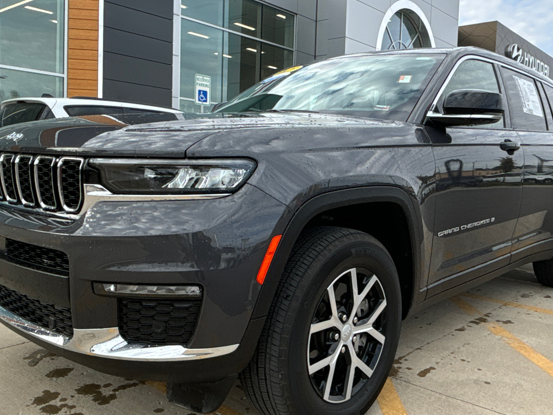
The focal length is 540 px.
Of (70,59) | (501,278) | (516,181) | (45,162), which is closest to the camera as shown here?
(45,162)

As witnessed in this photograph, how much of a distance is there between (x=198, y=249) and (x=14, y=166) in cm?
98

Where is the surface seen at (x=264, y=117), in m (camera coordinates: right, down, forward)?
(-0.05, -0.41, 2.44)

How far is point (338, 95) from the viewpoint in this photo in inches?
114

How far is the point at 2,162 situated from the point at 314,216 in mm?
1317

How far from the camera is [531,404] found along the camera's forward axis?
2.47 metres

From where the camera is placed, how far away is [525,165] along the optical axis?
3438 millimetres

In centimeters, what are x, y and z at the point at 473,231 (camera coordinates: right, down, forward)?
(109, 13, 292)

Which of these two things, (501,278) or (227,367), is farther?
(501,278)

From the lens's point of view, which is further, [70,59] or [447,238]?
[70,59]

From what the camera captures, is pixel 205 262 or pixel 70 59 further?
pixel 70 59

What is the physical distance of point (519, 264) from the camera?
3696 millimetres

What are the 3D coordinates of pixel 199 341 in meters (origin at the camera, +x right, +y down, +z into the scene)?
(-0.24, 0.42, 1.75)

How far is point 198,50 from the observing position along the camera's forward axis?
49.8ft

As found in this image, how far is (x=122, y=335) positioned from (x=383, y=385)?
1.20m

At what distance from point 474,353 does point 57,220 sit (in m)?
2.38

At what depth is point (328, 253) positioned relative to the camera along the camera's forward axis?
77.9 inches

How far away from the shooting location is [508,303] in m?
4.18

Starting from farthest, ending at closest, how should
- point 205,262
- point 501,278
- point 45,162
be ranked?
point 501,278 → point 45,162 → point 205,262

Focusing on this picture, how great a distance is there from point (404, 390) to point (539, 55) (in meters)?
41.8

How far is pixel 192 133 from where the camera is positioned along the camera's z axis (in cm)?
191

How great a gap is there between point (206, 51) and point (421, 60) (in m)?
13.2

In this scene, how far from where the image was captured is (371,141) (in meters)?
2.27
